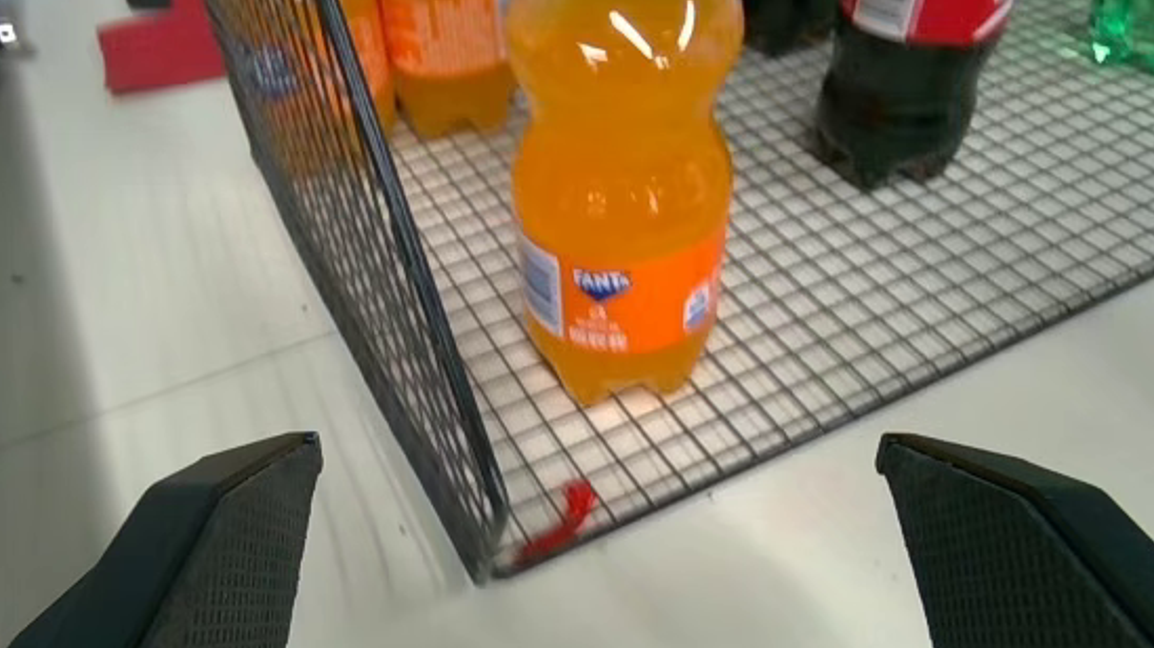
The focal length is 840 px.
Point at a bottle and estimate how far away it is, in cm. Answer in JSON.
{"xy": [623, 28], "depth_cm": 19.0}
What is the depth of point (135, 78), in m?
0.43
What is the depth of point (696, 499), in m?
0.25
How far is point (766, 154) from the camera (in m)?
0.37
